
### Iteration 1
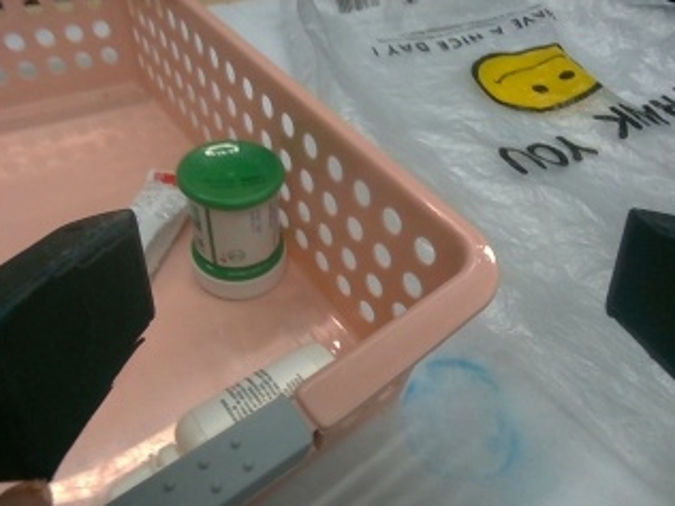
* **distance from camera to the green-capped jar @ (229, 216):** 16.9 cm
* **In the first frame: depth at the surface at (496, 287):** 11.4 cm
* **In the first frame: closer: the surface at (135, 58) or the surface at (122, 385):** the surface at (122, 385)

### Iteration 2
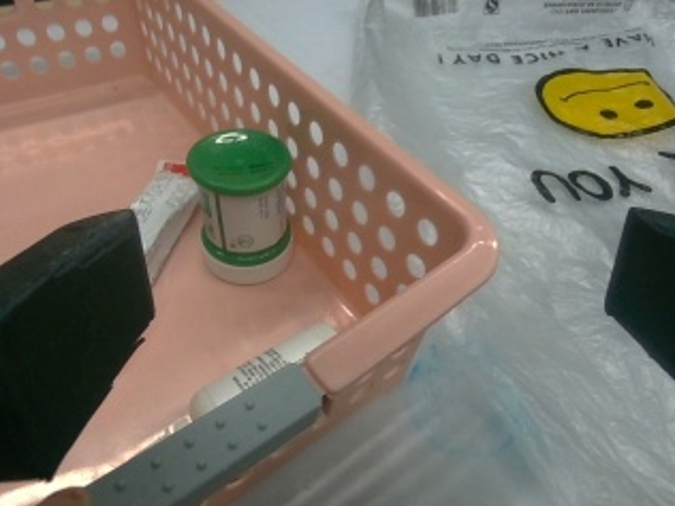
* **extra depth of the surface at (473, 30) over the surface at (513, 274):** 17.1 cm
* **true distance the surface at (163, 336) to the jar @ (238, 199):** 6.5 cm

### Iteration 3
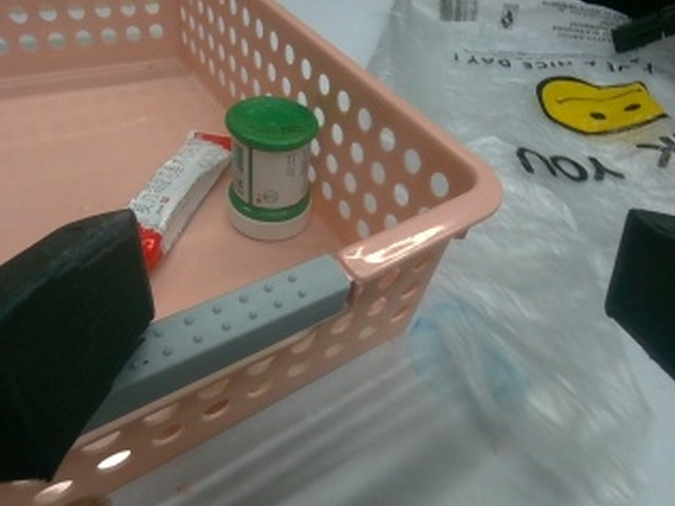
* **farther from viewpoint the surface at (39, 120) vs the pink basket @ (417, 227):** the surface at (39, 120)
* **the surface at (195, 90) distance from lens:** 31.1 cm

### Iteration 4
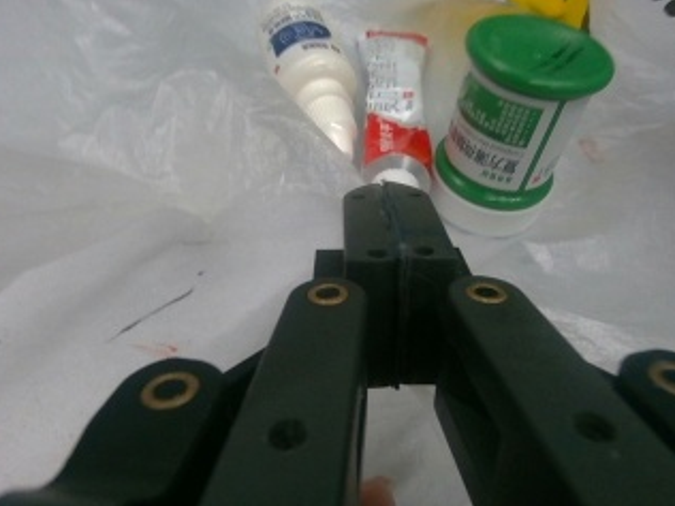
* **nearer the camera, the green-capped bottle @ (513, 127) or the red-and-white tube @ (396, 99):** the green-capped bottle
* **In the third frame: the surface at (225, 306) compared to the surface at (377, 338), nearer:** the surface at (225, 306)
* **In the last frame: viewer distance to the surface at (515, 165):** 13.6 cm
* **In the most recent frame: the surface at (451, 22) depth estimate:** 24.0 cm
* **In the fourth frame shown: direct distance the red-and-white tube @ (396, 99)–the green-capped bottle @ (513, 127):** 6.0 cm
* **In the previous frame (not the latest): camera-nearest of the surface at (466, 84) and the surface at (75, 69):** the surface at (75, 69)
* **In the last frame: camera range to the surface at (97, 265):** 13.8 cm
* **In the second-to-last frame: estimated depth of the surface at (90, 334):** 6.8 cm
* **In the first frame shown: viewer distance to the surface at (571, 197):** 26.7 cm
